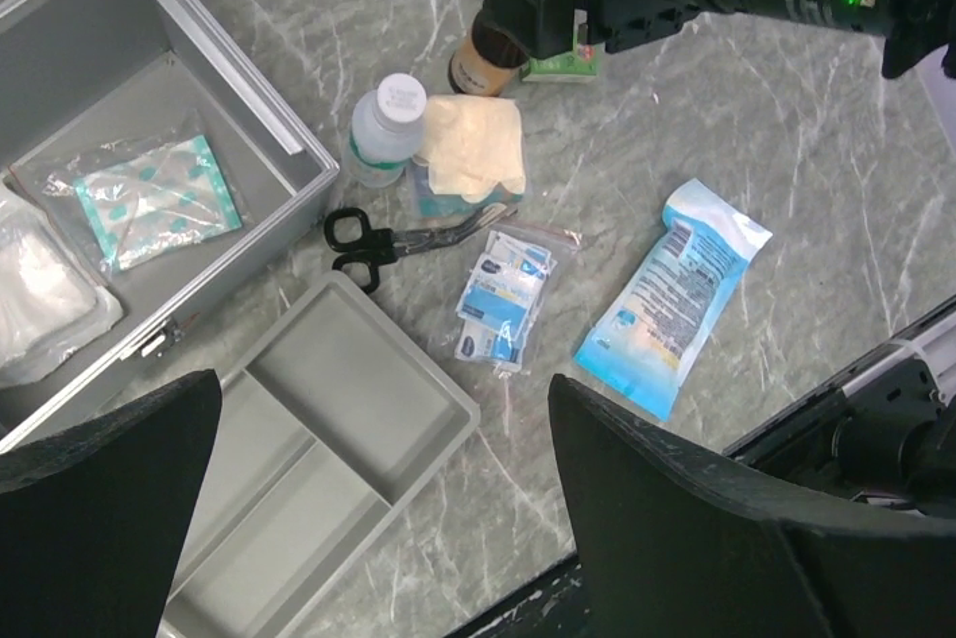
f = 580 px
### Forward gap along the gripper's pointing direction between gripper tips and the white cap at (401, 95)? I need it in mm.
221

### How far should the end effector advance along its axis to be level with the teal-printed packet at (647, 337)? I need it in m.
0.192

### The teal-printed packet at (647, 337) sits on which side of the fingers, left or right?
right

